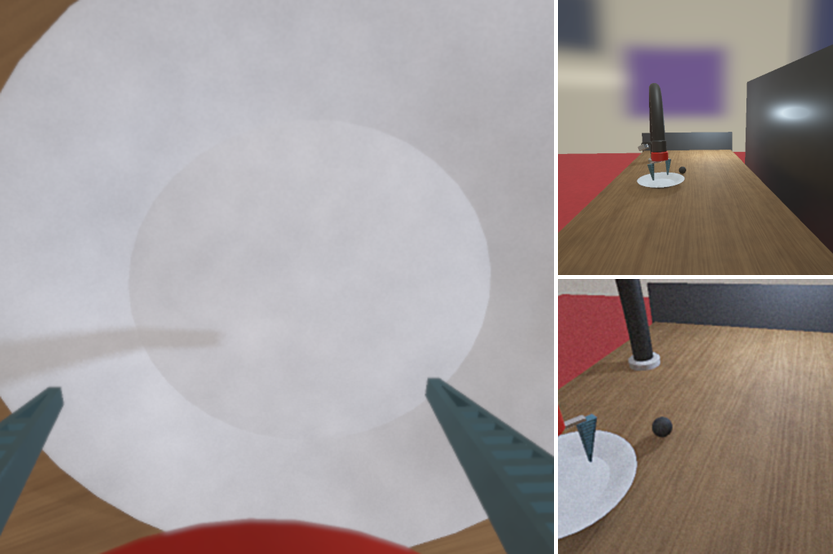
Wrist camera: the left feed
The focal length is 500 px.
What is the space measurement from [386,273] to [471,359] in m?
0.048

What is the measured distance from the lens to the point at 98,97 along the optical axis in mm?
132

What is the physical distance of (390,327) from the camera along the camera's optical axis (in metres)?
0.177

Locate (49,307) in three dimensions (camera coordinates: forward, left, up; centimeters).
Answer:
(16.3, 7.6, -1.0)

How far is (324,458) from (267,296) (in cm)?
7.6

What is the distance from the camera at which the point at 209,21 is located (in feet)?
0.406

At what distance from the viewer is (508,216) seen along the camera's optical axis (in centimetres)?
15.5

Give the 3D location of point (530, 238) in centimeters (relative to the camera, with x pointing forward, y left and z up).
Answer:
(15.7, -7.9, 1.2)

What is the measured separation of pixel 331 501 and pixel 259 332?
0.262 feet

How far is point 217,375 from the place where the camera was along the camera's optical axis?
0.187m

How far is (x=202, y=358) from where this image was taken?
0.183 meters

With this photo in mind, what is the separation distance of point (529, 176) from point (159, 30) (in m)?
0.110

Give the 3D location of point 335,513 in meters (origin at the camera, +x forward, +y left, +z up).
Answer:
(0.201, -0.024, -0.096)

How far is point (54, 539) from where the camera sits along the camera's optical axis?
235 millimetres

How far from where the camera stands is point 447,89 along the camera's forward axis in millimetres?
136

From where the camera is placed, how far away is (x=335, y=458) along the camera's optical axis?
0.657 ft

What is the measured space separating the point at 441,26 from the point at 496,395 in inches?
4.98
